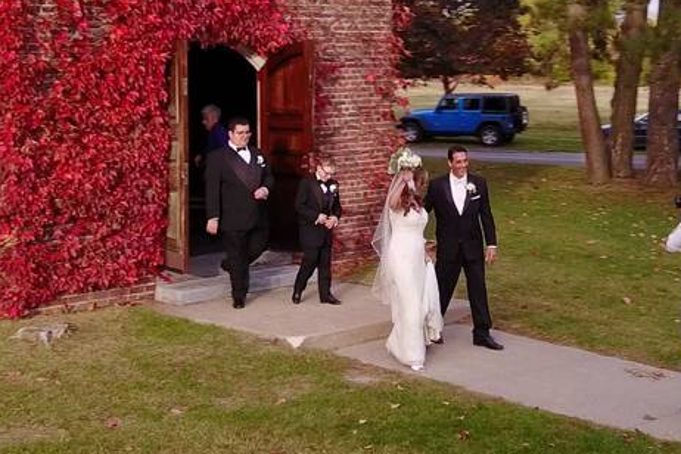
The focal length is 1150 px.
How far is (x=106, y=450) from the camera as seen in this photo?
784cm

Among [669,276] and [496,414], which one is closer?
[496,414]

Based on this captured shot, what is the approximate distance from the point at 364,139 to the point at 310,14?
5.91 feet

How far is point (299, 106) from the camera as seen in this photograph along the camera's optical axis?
44.3ft

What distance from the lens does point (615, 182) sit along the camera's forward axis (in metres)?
25.1

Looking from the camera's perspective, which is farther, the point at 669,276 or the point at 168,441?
the point at 669,276

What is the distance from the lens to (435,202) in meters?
10.4

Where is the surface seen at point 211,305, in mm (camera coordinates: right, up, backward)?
(-1346, -819, -12280)

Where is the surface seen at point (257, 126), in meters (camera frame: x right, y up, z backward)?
(-1.05, 1.28, -14.58)

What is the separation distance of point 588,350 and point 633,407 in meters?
1.95

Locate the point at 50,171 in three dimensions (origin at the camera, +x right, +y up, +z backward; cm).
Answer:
(-294, 57, -1190)

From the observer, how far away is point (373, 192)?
1495 cm

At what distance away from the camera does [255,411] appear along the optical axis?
28.3ft

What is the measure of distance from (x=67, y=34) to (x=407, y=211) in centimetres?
430

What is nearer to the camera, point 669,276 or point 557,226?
point 669,276

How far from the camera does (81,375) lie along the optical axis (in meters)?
9.69

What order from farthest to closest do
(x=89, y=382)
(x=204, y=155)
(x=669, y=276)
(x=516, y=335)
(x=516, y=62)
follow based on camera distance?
(x=516, y=62) > (x=204, y=155) > (x=669, y=276) > (x=516, y=335) > (x=89, y=382)

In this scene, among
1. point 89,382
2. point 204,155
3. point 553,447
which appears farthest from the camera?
point 204,155

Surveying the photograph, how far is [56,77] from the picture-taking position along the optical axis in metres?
11.9

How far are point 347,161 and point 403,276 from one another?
492 centimetres

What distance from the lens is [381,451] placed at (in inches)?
305

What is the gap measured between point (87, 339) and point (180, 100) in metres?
3.03

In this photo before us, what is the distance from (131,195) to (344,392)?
439 centimetres
